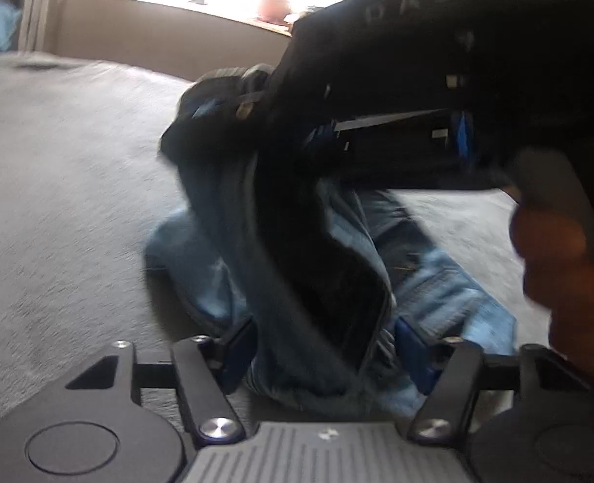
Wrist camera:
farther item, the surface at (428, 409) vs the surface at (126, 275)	The surface at (126, 275)
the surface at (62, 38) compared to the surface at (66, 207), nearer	The surface at (66, 207)
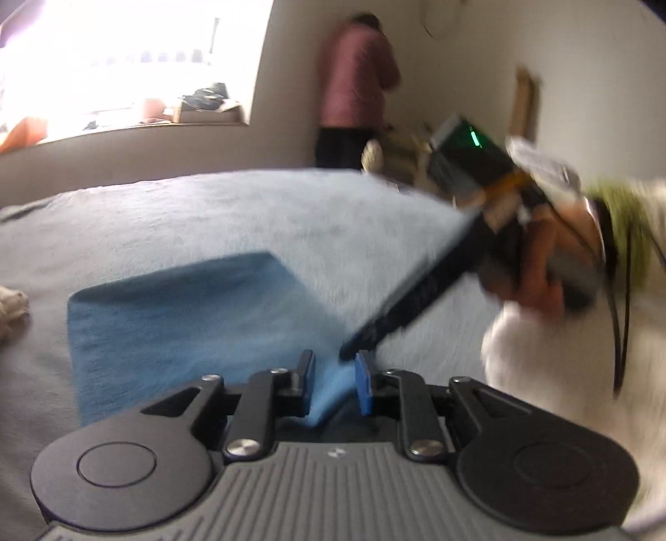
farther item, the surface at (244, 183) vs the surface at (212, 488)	The surface at (244, 183)
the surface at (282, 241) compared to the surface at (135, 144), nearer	The surface at (282, 241)
